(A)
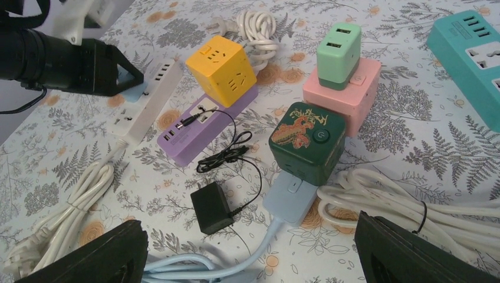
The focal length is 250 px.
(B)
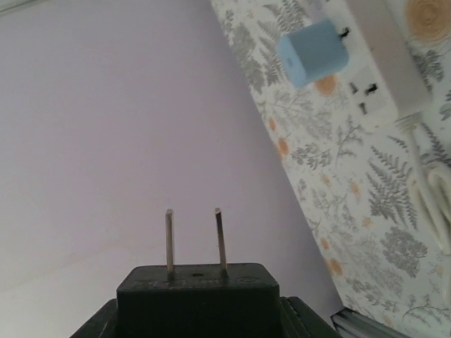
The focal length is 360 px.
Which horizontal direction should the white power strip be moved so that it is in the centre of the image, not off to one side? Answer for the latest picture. Left.
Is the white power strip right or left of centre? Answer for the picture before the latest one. Left.
